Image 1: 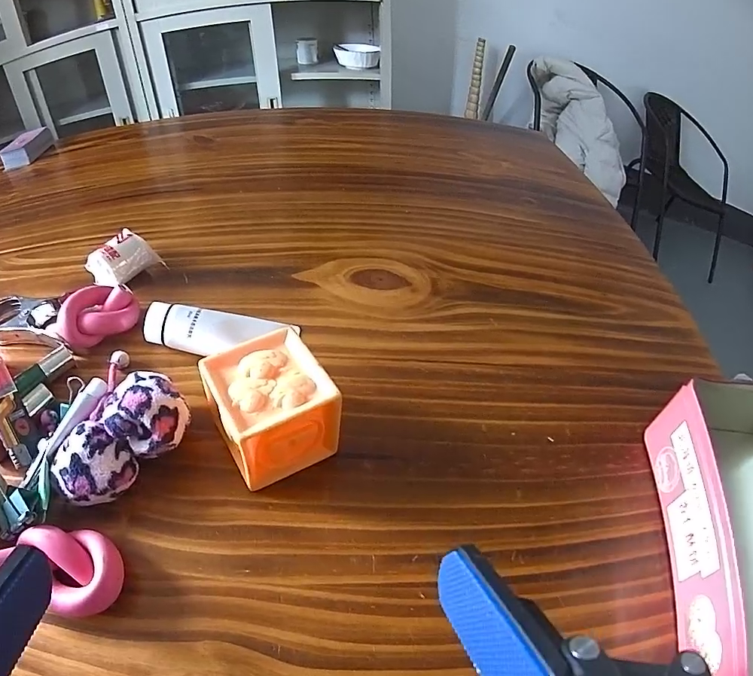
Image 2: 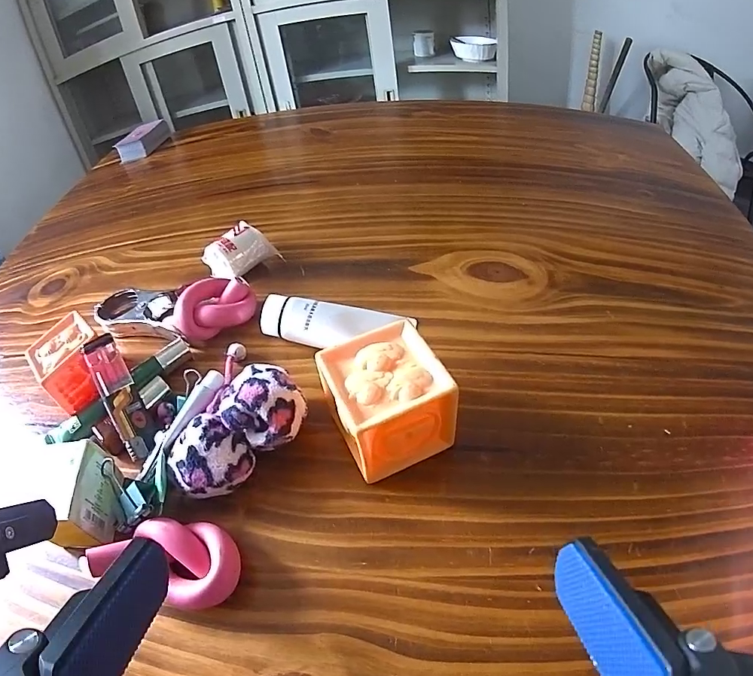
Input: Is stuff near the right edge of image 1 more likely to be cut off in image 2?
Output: yes
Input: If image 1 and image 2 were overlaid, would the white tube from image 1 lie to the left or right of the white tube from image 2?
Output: left
